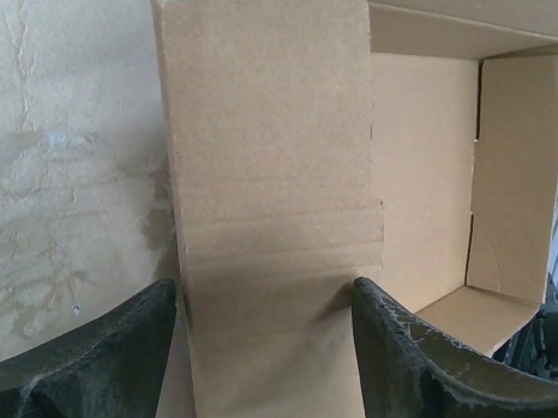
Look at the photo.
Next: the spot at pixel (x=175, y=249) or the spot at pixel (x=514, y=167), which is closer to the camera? the spot at pixel (x=175, y=249)
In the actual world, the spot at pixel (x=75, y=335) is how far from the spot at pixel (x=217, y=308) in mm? around 48 mm
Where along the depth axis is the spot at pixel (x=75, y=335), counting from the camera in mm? around 96 mm
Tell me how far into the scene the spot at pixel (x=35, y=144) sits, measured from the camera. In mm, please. around 192 mm
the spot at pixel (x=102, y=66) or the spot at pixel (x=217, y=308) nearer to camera the spot at pixel (x=217, y=308)
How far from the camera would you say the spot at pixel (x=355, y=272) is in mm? around 148 mm
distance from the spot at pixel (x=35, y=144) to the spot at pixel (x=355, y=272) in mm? around 139 mm
